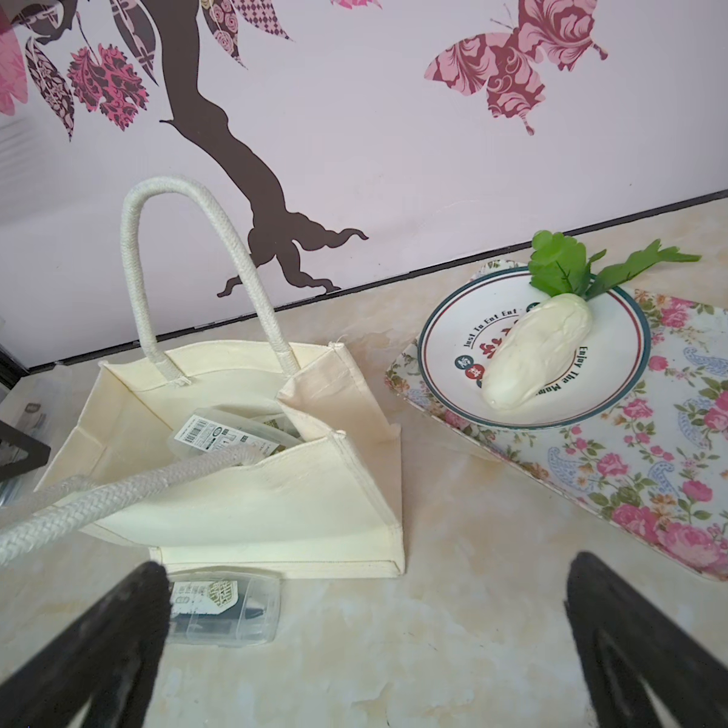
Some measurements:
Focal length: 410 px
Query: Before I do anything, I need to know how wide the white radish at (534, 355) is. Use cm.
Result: 5.7 cm.
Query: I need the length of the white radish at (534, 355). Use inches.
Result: 4.9 in.
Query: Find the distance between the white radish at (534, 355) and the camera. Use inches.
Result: 13.2 in.
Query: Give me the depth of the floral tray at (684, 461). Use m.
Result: 0.293 m.
